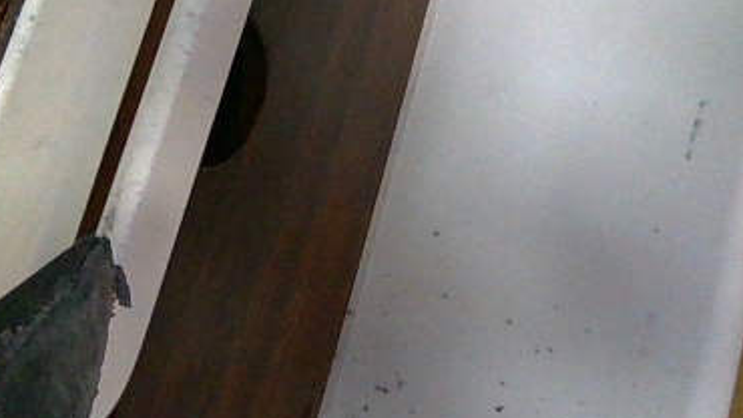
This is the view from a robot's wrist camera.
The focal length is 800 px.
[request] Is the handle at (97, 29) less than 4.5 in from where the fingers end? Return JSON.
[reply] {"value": true}
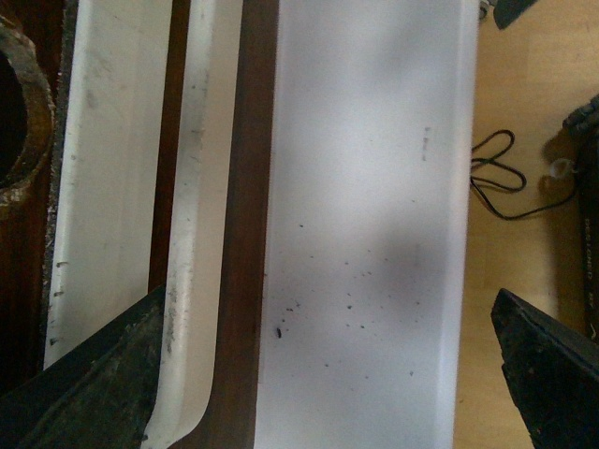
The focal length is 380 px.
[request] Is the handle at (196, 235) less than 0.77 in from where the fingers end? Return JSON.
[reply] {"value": false}
